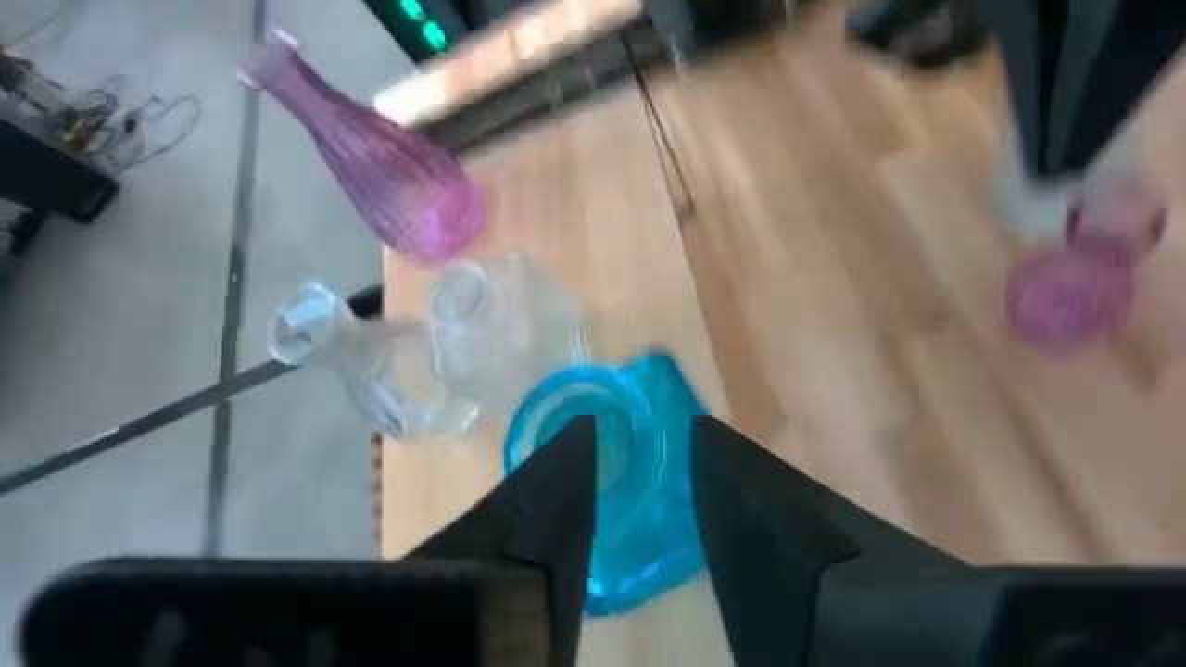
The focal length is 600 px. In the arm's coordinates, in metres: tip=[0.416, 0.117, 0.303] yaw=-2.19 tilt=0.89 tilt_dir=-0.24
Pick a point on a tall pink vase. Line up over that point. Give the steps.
Tall pink vase: at (410, 188)
Spot straight below the gripper: (831, 576)
Gap right in the image ≈ -0.177 m
Gap up in the image ≈ 0.200 m
Image right, in the arm's axes = (cos(yaw), sin(yaw)) = (cos(-2.19), sin(-2.19)) = (-0.580, -0.814)
Image up, in the arm's axes = (-sin(yaw), cos(yaw)) = (0.814, -0.580)
Move = gap right · image right + gap up · image up = -0.177 · (-0.580, -0.814) + 0.200 · (0.814, -0.580) = (0.265, 0.028) m
New position = tip + move = (0.416, 0.117) + (0.265, 0.028) = (0.681, 0.145) m
Length of the move = √(0.265² + 0.028²) = 0.266 m
Lined up before moving (within 0.02 m)? 0.266 ≥ 0.02, so no
